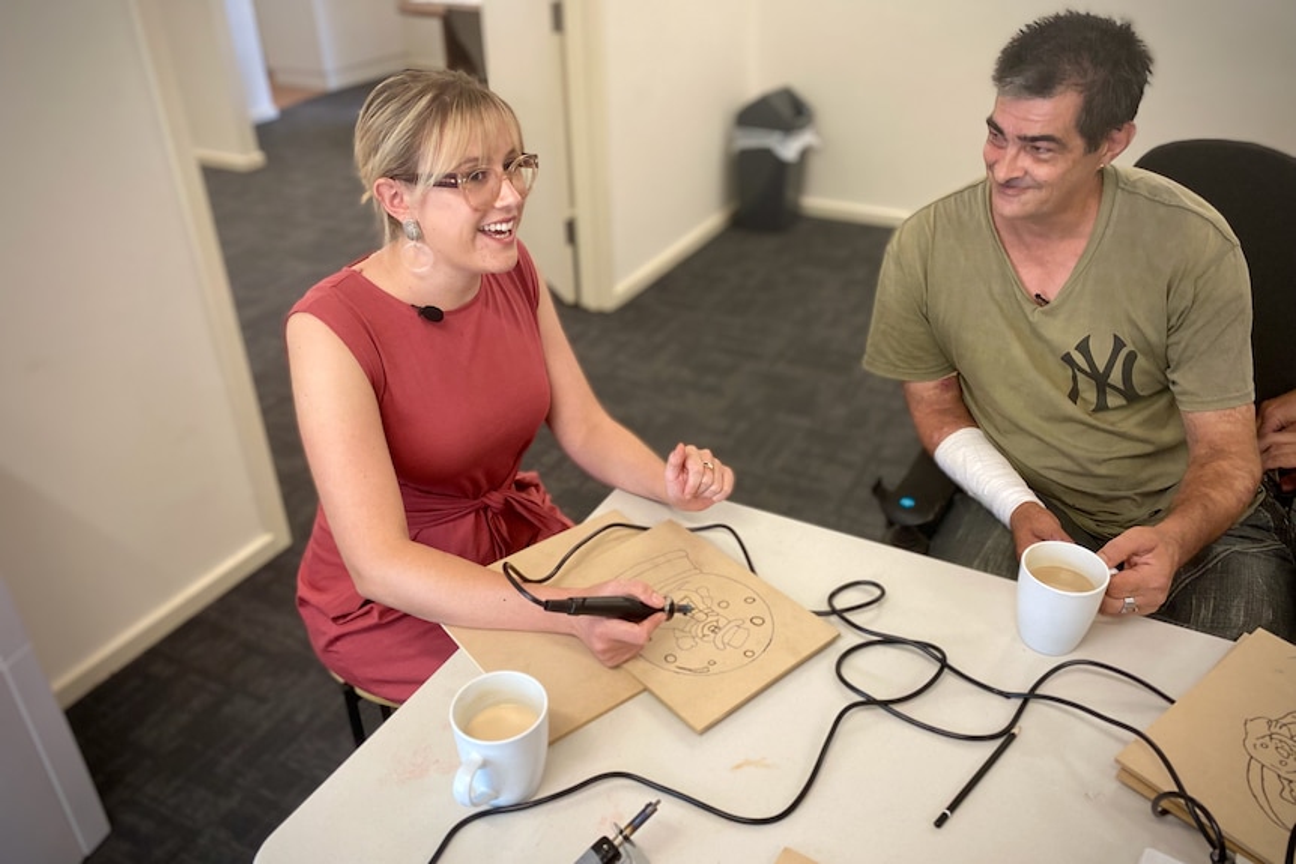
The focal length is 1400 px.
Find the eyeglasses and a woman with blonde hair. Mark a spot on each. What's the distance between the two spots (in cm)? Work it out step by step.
Eyeglasses: at (487, 181), depth: about 142.9 cm
Woman with blonde hair: at (448, 404), depth: about 150.6 cm
Difference in the image plane: about 23.3 cm
Depth difference = 150.6 - 142.9 = 7.7 cm
Total distance = sqrt(difference in the image plane^2 + depth difference^2) = sqrt(23.3^2 + 7.7^2) = 24.5 cm
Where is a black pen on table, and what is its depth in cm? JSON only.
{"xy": [978, 777], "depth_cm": 119.5}
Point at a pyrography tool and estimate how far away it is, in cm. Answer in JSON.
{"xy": [617, 607], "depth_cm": 128.8}
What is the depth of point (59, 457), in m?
2.013
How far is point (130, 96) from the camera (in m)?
2.007
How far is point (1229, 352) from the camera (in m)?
1.559
